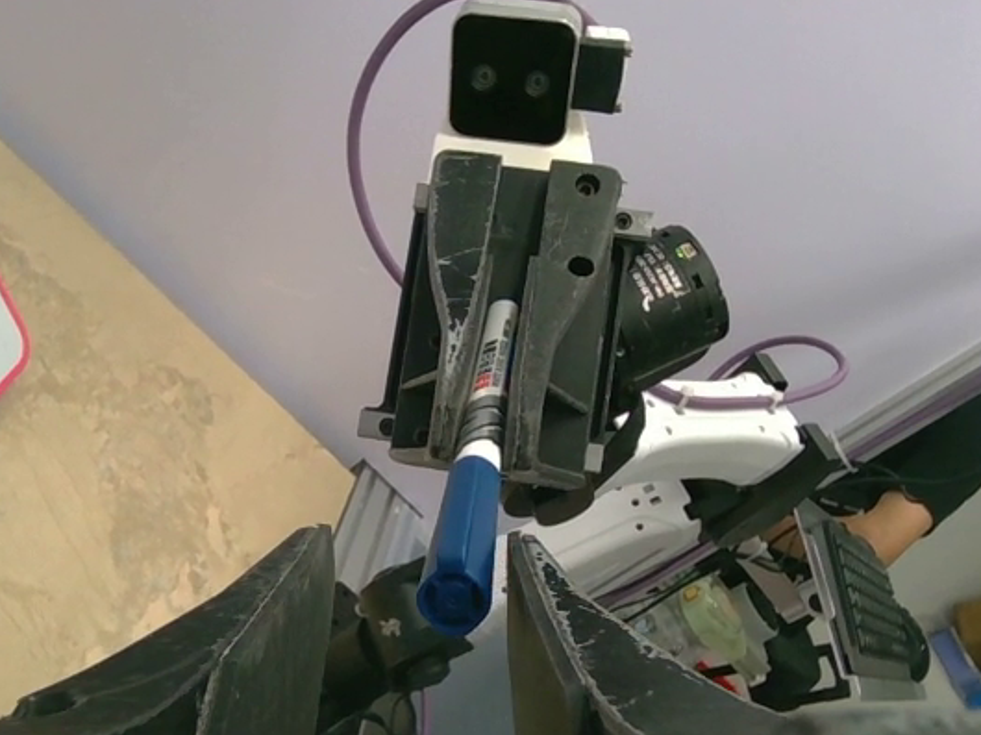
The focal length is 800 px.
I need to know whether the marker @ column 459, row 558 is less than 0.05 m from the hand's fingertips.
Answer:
yes
